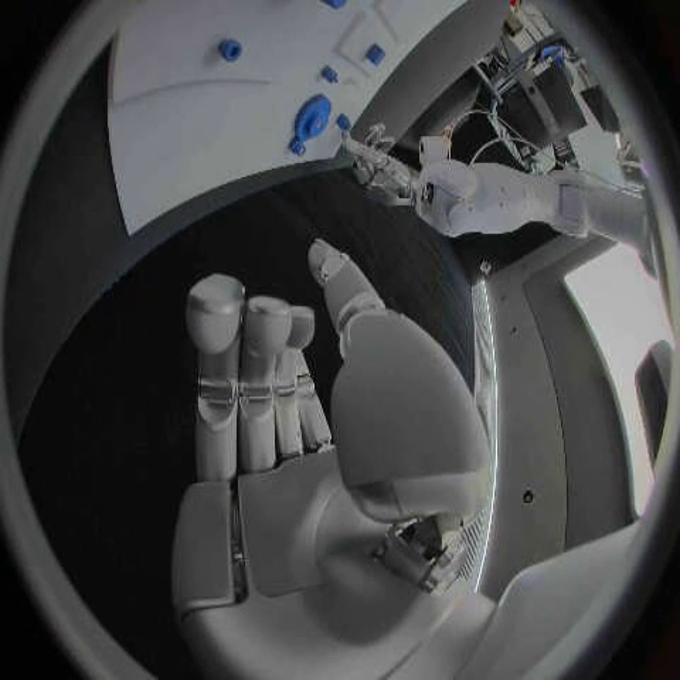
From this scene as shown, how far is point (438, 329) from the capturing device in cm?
136.6

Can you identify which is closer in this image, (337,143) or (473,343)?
(337,143)

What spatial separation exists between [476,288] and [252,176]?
3.272 m

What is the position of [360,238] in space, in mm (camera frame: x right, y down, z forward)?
(153, -472, 1056)

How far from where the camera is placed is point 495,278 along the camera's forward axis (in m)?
2.278

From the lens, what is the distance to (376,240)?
3.758 ft

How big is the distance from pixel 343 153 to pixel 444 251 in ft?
7.052

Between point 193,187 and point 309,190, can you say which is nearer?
point 193,187

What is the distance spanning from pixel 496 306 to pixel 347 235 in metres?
2.288

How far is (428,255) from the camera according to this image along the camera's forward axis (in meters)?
1.633

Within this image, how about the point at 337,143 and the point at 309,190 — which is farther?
the point at 309,190

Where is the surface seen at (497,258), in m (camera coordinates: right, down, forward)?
(2.524, -1.000, 2.213)

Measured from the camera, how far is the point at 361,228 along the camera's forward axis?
1088 mm

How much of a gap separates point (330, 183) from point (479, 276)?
2.784 meters

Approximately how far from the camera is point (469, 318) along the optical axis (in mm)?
2016

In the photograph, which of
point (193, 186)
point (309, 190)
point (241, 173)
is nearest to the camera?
point (193, 186)

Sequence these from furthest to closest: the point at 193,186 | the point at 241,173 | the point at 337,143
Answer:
the point at 337,143
the point at 241,173
the point at 193,186

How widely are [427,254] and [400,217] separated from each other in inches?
15.59

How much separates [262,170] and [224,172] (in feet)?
0.236

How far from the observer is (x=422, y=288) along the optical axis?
137.0 cm

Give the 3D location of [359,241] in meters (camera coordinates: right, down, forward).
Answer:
(0.142, -0.450, 1.040)

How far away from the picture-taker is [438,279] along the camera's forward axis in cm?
162.7

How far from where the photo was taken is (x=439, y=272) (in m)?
1.700
